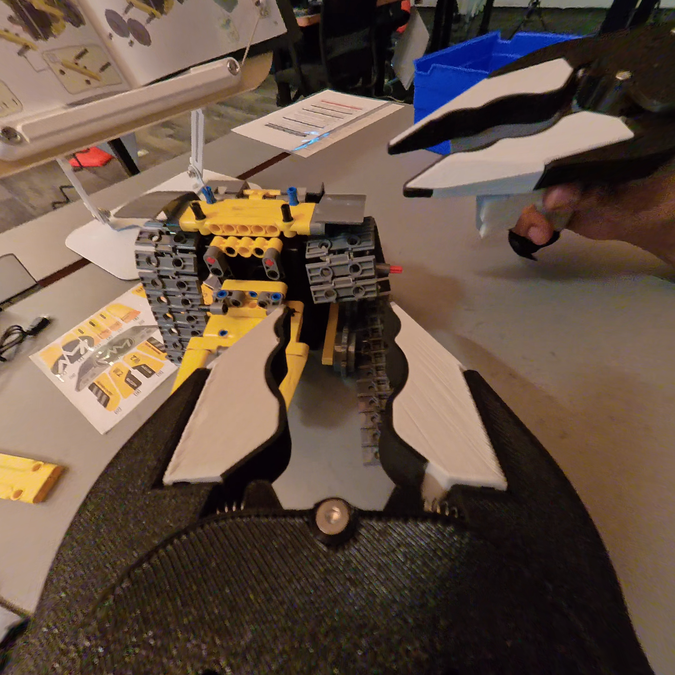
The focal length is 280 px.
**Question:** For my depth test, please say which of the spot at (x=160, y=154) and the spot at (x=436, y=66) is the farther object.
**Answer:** I'd go with the spot at (x=160, y=154).

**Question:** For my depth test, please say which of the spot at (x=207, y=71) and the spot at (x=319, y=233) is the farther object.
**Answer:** I'd go with the spot at (x=207, y=71).

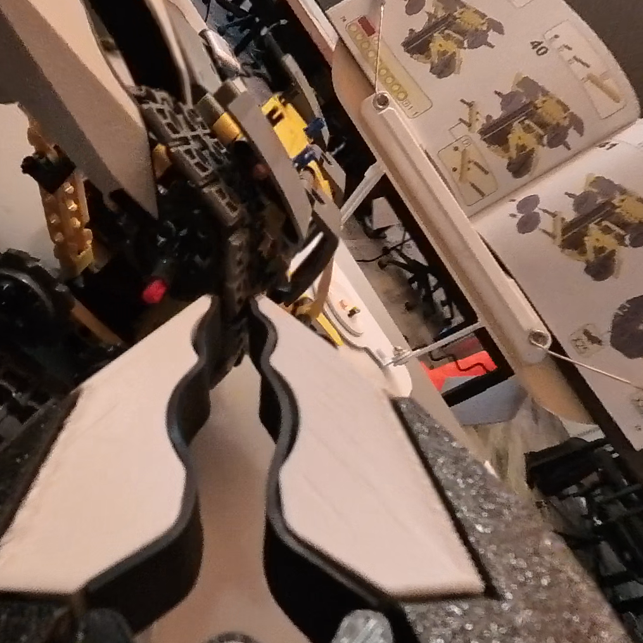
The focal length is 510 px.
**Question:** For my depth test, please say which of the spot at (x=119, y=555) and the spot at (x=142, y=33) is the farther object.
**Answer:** I'd go with the spot at (x=142, y=33).

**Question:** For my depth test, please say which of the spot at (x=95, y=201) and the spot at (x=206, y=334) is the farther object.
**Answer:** I'd go with the spot at (x=95, y=201).

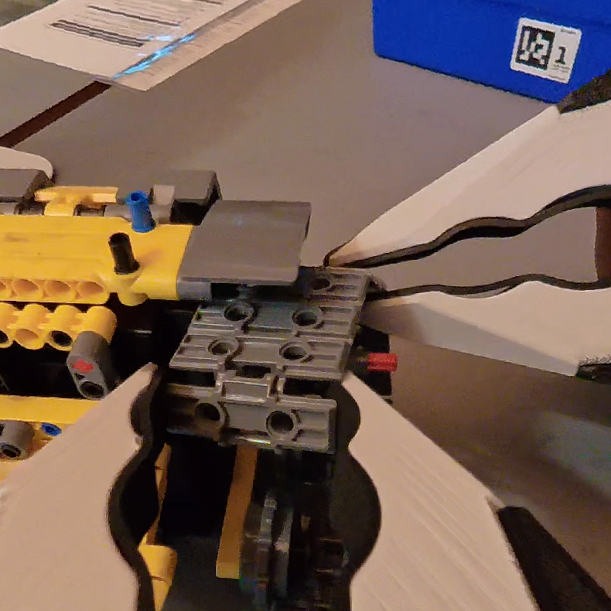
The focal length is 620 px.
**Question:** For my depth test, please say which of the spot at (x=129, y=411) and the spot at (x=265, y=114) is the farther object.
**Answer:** I'd go with the spot at (x=265, y=114).

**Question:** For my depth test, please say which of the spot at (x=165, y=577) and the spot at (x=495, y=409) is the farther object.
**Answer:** I'd go with the spot at (x=495, y=409).

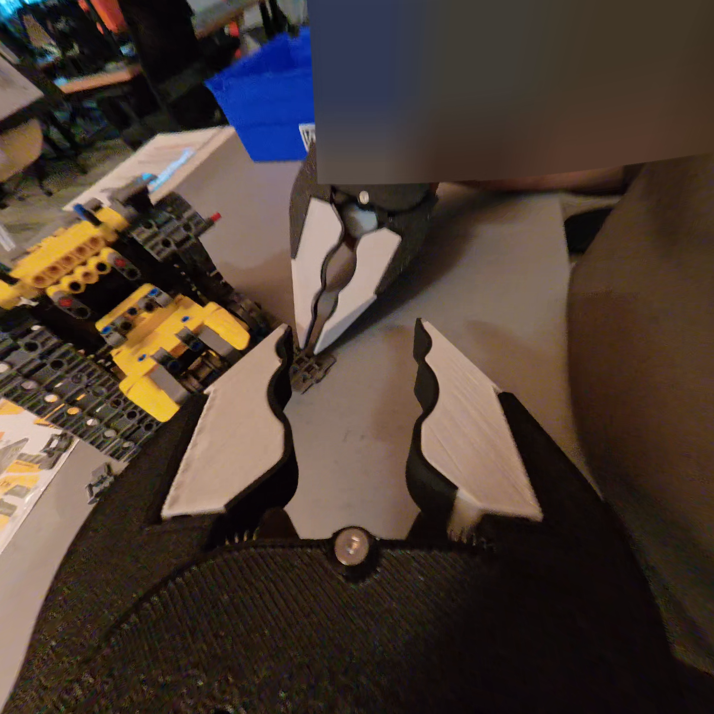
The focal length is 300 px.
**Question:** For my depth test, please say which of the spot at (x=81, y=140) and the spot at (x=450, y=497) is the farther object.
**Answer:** I'd go with the spot at (x=81, y=140).

